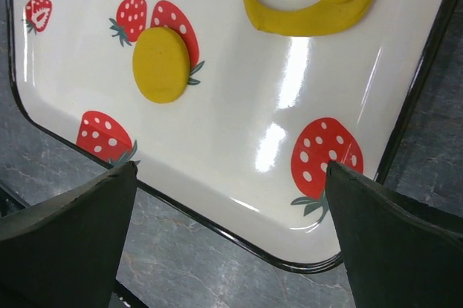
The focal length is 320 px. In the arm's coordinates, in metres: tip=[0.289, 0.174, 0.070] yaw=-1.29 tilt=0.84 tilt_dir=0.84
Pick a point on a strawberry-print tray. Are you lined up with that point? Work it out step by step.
Strawberry-print tray: pixel (239, 138)
Going straight down, the gripper lands at: (281, 141)
Offset right in the image ~ -0.029 m
Offset up in the image ~ -0.001 m
Image right, in the arm's axes = (cos(yaw), sin(yaw)) = (cos(-1.29), sin(-1.29)) = (0.277, -0.961)
Image up, in the arm's axes = (-sin(yaw), cos(yaw)) = (0.961, 0.277)
Move = offset right * image right + offset up * image up = -0.029 * (0.277, -0.961) + (-0.001) * (0.961, 0.277) = (-0.009, 0.028) m
Goal = tip + move = (0.289, 0.174) + (-0.009, 0.028) = (0.280, 0.202) m
Length of the move = sqrt((-0.009)**2 + 0.028**2) = 0.029 m
Lined up (within 0.02 m)? 0.029 >= 0.02, so no
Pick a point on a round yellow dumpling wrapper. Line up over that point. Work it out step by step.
Round yellow dumpling wrapper: pixel (160, 64)
Going straight down, the gripper lands at: (281, 141)
Offset right in the image ~ -0.089 m
Offset up in the image ~ 0.048 m
Image right, in the arm's axes = (cos(yaw), sin(yaw)) = (cos(-1.29), sin(-1.29)) = (0.277, -0.961)
Image up, in the arm's axes = (-sin(yaw), cos(yaw)) = (0.961, 0.277)
Move = offset right * image right + offset up * image up = -0.089 * (0.277, -0.961) + 0.048 * (0.961, 0.277) = (0.021, 0.099) m
Goal = tip + move = (0.289, 0.174) + (0.021, 0.099) = (0.310, 0.273) m
Length of the move = sqrt(0.021**2 + 0.099**2) = 0.101 m
Lined up before moving (within 0.02 m)? 0.101 >= 0.02, so no
